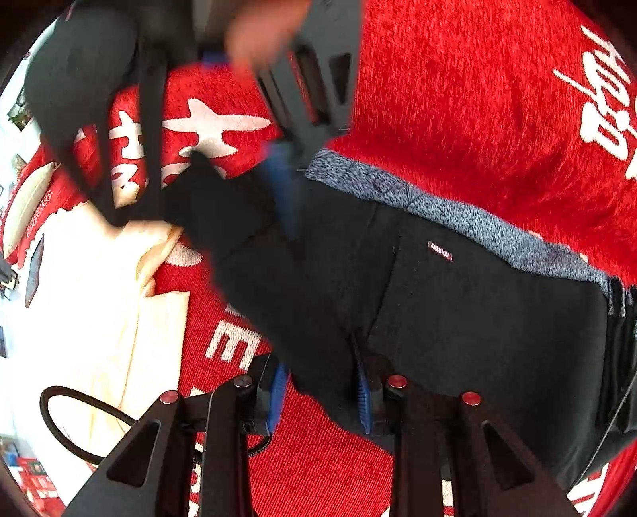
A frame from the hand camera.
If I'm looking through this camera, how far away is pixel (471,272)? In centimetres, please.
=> Estimated at 17.1 centimetres.
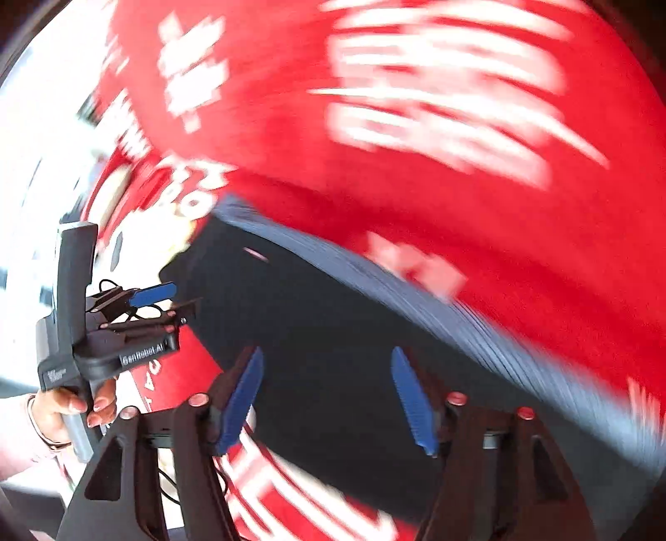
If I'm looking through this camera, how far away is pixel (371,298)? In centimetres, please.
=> Estimated at 25.5 centimetres.
